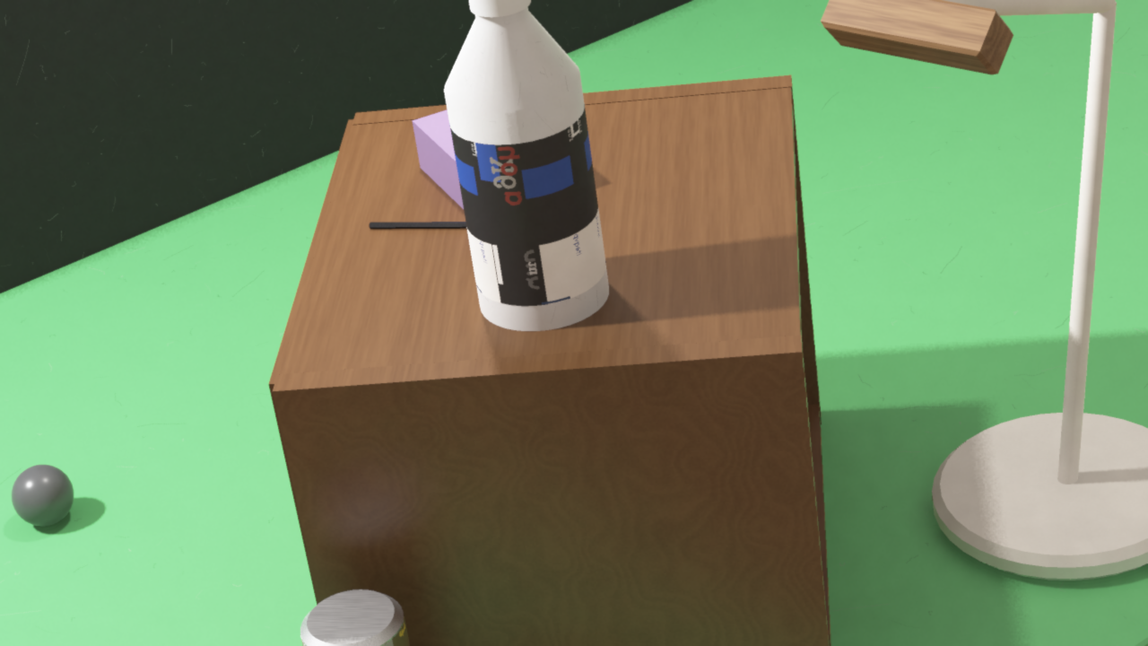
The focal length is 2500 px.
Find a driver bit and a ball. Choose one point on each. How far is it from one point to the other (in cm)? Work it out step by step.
Driver bit: pixel (419, 225), depth: about 139.1 cm
Ball: pixel (42, 494), depth: about 159.6 cm
Gap across the image: about 30.1 cm
Depth gap = 159.6 - 139.1 = 20.5 cm
Total distance = sqrt(gap across the image^2 + depth gap^2) = sqrt(30.1^2 + 20.5^2) = 36.4 cm
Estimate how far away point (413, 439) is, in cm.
127.1
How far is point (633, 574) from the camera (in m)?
1.307
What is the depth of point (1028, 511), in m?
1.471
